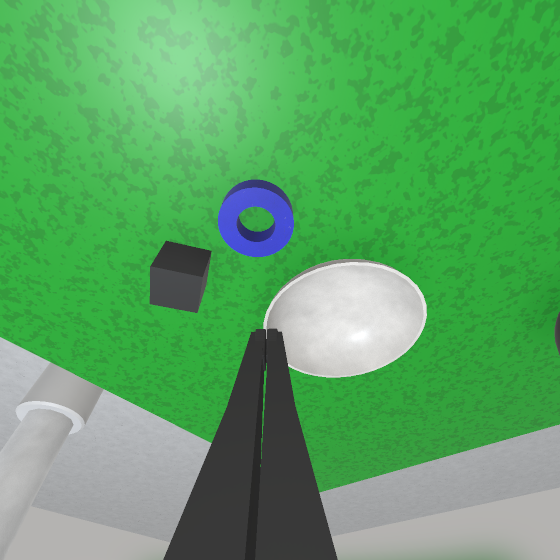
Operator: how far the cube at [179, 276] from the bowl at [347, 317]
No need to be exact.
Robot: 18 cm.
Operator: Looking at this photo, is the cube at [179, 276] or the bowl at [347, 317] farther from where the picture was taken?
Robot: The bowl.
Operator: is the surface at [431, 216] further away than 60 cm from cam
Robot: No.
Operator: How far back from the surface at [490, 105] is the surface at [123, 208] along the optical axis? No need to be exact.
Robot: 4 cm.
